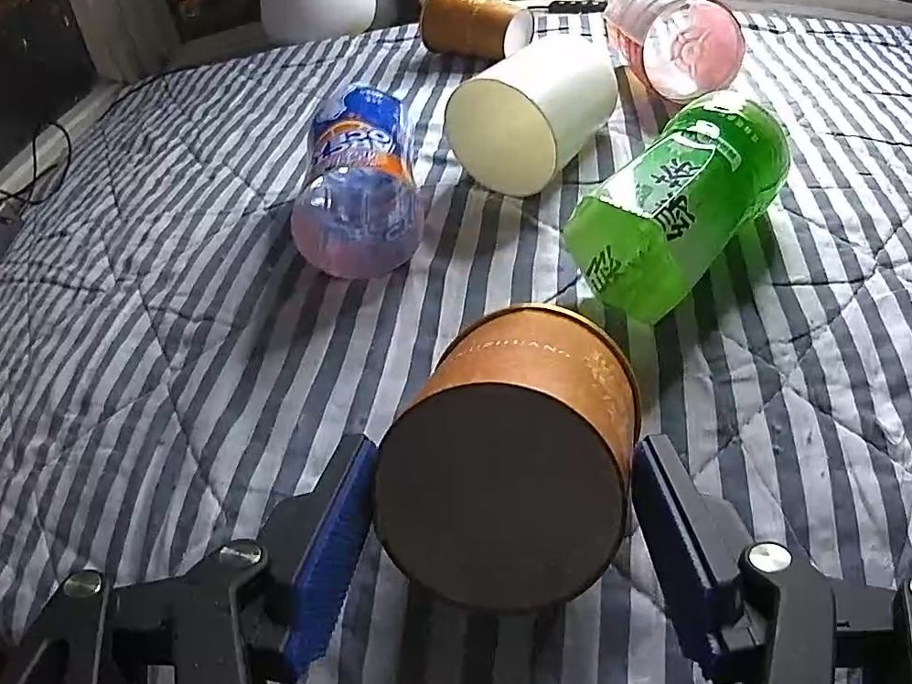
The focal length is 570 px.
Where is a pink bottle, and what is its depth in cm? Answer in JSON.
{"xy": [674, 37], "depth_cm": 35.0}
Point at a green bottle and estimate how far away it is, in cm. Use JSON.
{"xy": [677, 206], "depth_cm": 21.4}
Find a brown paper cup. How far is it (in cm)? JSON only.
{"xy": [514, 451], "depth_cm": 9.4}
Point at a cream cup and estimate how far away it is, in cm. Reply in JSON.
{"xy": [533, 112], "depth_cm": 28.5}
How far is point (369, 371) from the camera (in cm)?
24.5
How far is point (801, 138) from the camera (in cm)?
34.3
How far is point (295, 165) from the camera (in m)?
0.397
